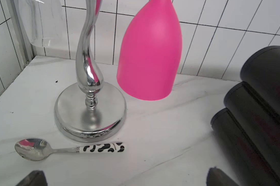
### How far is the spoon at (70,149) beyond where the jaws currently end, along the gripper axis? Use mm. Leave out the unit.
150

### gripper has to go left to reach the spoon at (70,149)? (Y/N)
Y

